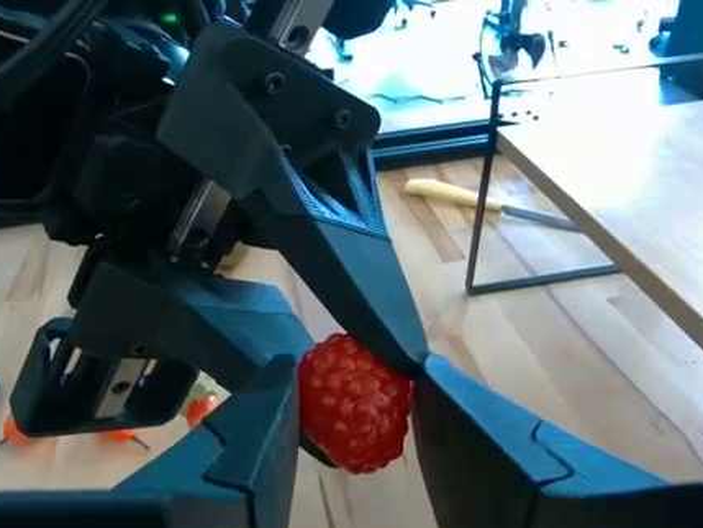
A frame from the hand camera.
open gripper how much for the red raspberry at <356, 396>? 23 millimetres
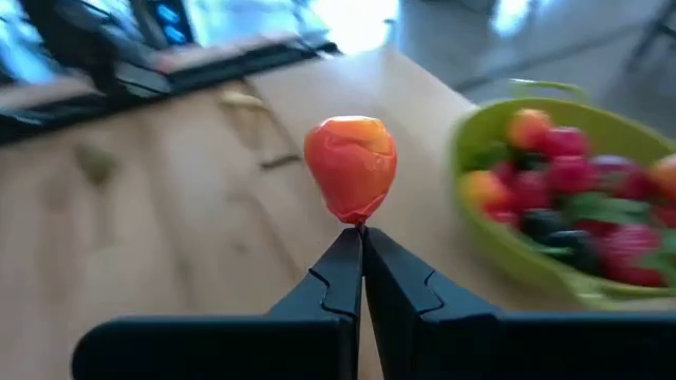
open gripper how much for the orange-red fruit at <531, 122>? 25 millimetres
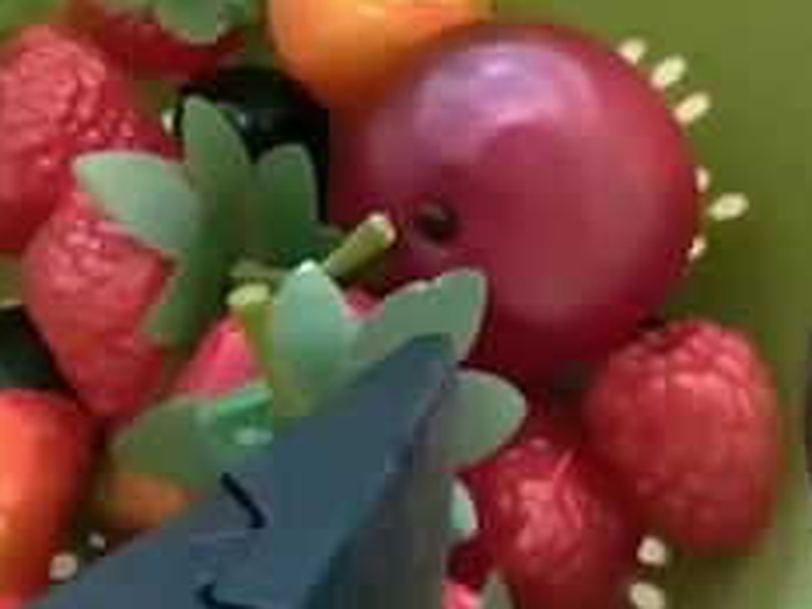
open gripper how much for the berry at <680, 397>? 22 millimetres
